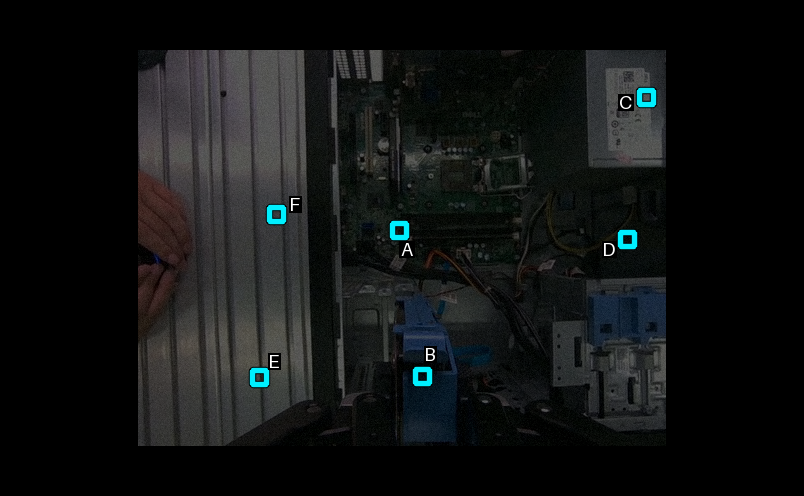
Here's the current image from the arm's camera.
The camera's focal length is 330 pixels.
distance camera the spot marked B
About 12.1 cm.

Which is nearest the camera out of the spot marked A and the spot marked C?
The spot marked C.

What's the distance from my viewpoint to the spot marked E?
About 45.2 cm.

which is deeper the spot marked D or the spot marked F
The spot marked F.

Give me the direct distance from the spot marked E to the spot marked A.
About 28.2 cm.

